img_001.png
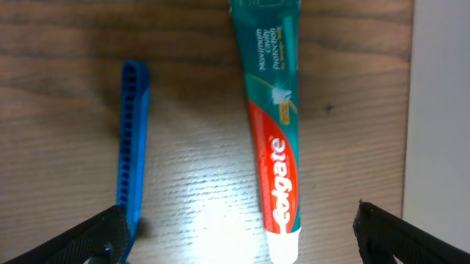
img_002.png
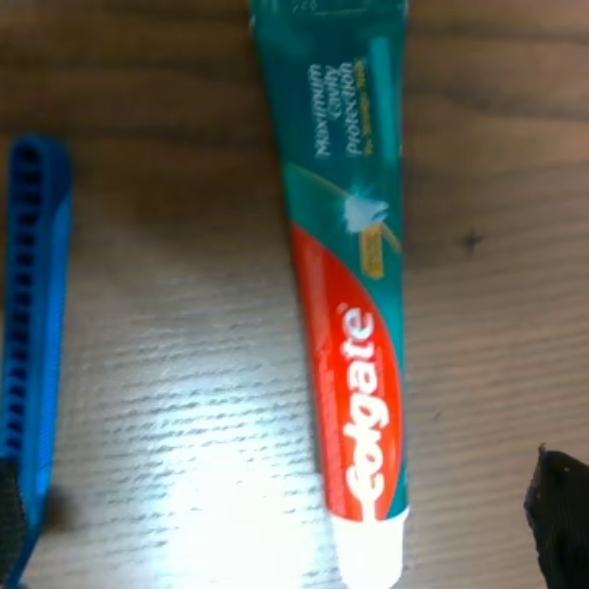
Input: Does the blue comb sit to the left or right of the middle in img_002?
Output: left
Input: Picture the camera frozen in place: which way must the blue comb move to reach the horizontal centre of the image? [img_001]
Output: right
